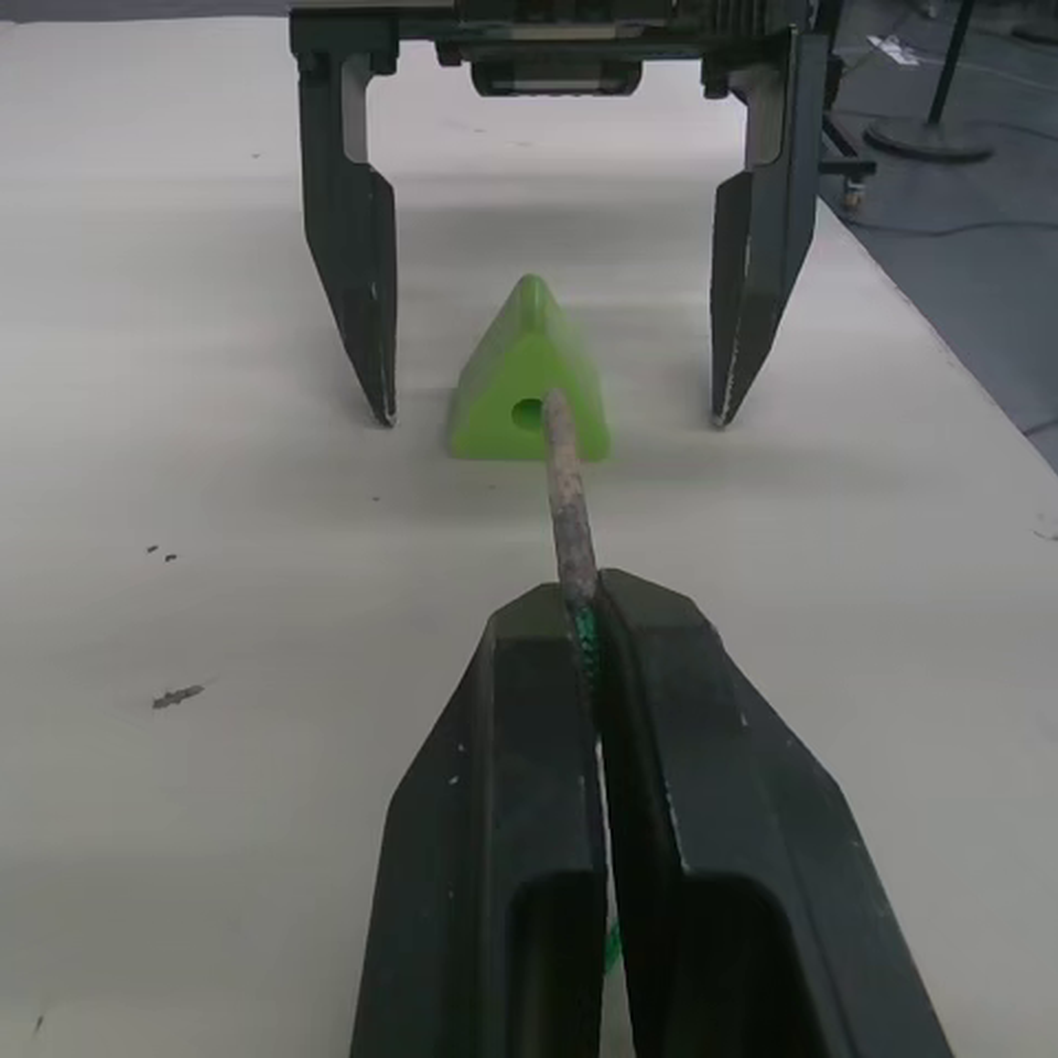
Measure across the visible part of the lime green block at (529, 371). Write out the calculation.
Actual span ≈ 3.8 cm
Edges: (529, 276), (529, 459)
Apparent span = 459 − 276 = 183 px
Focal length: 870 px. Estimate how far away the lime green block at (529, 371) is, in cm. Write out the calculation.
Depth = focal length × actual span ÷ apparent span = 870 × 3.8 ÷ 183 = 18.1 cm
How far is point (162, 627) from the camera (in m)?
0.144
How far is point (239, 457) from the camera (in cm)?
18.0
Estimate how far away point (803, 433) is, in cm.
18.7
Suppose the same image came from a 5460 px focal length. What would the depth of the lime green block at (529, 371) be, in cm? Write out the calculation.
Depth = focal length × actual span ÷ apparent span = 5460 × 3.8 ÷ 183 = 113.4 cm
